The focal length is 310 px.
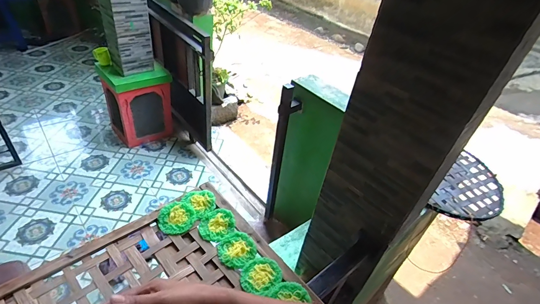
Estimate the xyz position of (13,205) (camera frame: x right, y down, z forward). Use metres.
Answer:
(-1.525, 0.319, 1.835)

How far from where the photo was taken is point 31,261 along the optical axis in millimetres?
1557

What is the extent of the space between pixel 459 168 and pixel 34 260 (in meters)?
1.96

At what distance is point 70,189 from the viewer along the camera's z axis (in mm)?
1982

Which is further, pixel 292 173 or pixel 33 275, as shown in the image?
pixel 292 173

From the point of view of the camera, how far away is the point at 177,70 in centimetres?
226.5

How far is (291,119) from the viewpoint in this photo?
148.5cm

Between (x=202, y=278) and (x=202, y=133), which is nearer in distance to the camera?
(x=202, y=278)

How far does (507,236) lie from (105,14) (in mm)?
2956

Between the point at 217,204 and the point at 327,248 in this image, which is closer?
the point at 217,204

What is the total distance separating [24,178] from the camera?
2012 mm

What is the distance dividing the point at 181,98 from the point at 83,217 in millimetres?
1024

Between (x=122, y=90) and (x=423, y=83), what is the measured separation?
2.01m

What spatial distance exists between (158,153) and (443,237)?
208.0 cm

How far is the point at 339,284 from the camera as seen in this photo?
2.302 ft

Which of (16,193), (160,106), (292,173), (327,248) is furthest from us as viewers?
(160,106)

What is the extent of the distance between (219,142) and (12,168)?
4.588ft

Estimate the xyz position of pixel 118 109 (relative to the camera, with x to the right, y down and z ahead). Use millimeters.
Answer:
(-1092, -306, 2229)

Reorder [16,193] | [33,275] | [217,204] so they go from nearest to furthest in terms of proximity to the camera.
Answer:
[33,275] → [217,204] → [16,193]

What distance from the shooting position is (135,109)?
86.83 inches

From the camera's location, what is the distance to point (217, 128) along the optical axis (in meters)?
2.67

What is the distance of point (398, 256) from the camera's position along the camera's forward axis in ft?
3.57

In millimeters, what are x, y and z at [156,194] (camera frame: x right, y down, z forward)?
(-740, 275, 2020)
